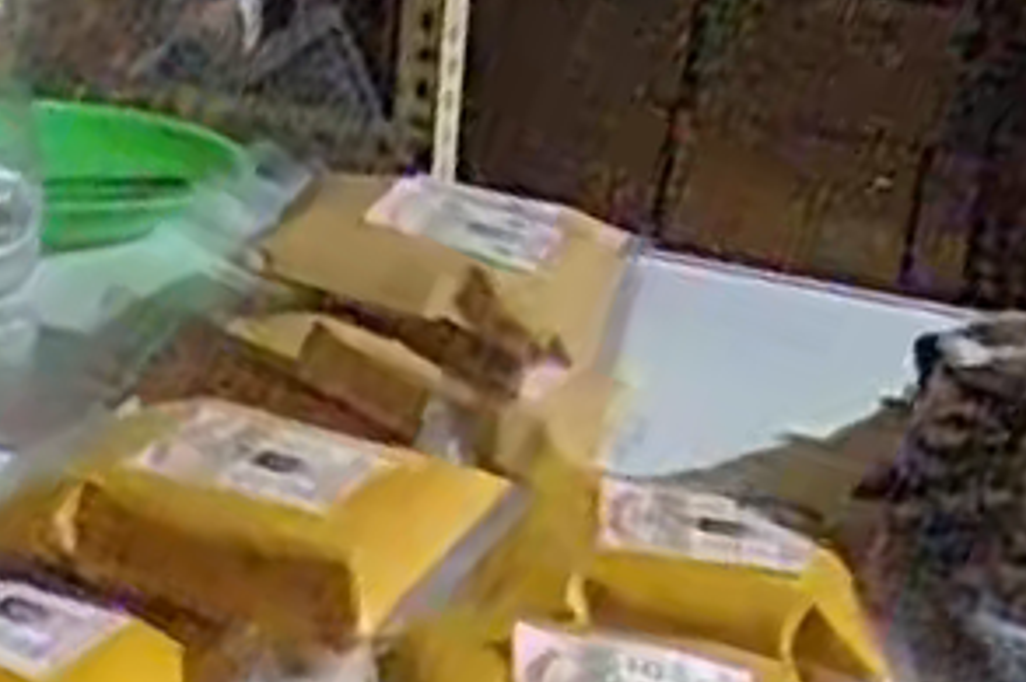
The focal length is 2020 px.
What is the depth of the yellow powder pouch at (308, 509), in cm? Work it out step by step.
Endpoints: (84, 466), (445, 562)
True span ≈ 10.4 cm
Apparent span = sqrt((445 - 84)^2 + (562 - 466)^2) = 374 px
Distance = focal length * true span / apparent span = 2020 * 10.4 / 374 = 56.2 cm
